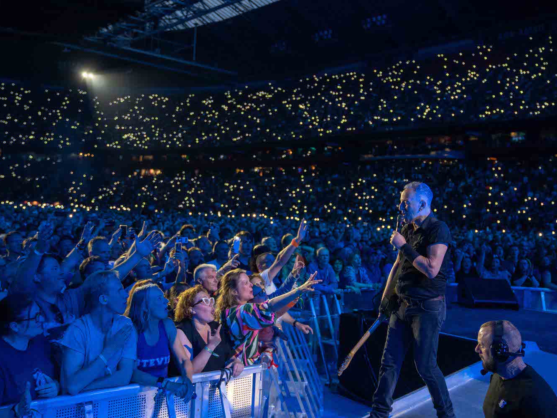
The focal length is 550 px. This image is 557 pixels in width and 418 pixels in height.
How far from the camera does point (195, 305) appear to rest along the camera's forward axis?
390 centimetres

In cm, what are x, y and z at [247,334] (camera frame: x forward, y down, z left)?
(398, 90, 22)

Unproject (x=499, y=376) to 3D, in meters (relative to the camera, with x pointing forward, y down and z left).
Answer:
(3.01, 0.91, -1.19)

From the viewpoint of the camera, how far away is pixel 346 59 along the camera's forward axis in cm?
2690

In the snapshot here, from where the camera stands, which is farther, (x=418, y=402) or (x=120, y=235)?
(x=120, y=235)

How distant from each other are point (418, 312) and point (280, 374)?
1.26 meters

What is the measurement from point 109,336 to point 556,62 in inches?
823

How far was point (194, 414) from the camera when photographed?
3387 mm

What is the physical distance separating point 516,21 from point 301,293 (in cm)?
2060

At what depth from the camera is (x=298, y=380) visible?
4442mm

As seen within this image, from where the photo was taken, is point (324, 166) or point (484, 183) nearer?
point (484, 183)

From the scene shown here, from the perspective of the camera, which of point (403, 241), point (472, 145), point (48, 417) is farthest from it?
point (472, 145)

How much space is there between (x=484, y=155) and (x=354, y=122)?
6.08m

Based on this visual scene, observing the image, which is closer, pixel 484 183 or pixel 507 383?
pixel 507 383

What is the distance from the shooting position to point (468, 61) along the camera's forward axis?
902 inches

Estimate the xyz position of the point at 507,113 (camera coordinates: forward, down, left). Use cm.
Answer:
(2044, -353, -842)

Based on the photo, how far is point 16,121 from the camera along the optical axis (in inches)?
1299

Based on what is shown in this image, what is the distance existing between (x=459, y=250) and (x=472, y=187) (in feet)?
37.1

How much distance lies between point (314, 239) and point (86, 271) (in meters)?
5.91

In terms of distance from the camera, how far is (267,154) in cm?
3240

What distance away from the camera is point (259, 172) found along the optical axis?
1235 inches

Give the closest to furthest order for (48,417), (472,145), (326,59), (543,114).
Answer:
1. (48,417)
2. (543,114)
3. (472,145)
4. (326,59)

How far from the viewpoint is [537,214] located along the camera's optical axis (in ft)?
61.3
